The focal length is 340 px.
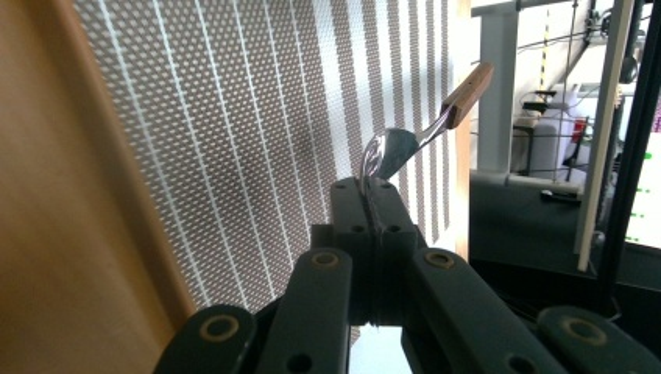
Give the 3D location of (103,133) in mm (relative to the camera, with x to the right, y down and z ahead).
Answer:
(-49, -12, 73)

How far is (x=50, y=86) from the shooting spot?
67mm

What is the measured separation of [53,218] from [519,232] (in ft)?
5.557

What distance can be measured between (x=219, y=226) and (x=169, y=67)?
50mm

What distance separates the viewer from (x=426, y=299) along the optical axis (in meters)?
0.064

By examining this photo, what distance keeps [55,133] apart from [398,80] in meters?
0.155

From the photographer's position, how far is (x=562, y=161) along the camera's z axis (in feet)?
7.547

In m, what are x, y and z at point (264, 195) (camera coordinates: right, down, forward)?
(-0.023, 0.003, 0.122)

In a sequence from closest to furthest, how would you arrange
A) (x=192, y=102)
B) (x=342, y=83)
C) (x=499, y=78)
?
(x=192, y=102)
(x=342, y=83)
(x=499, y=78)

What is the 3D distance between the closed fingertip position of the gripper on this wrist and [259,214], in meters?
0.036

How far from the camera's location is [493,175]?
172.2cm

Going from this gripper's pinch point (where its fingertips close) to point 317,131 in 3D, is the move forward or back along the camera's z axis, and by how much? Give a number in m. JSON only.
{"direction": "forward", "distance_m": 0.027}

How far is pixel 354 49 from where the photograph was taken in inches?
5.86

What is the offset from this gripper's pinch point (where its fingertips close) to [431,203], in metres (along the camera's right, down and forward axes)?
(0.067, 0.003, 0.139)

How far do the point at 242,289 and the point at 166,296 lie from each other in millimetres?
34

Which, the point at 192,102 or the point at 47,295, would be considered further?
the point at 192,102

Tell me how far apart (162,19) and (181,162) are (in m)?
0.038

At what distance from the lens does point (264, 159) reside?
0.119m

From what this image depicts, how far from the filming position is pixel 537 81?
278.7 cm

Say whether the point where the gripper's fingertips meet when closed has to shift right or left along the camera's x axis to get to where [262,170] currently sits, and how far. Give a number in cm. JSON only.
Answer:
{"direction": "left", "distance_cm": 3.3}

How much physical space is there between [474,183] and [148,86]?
6.121 feet

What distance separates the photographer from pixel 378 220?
0.088 m

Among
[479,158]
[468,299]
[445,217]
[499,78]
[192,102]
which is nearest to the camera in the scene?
[468,299]

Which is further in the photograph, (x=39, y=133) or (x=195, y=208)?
(x=195, y=208)

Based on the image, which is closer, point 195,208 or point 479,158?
point 195,208

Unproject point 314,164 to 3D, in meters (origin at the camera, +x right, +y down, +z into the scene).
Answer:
(-0.006, -0.010, 0.141)

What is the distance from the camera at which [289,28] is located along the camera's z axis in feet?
0.388
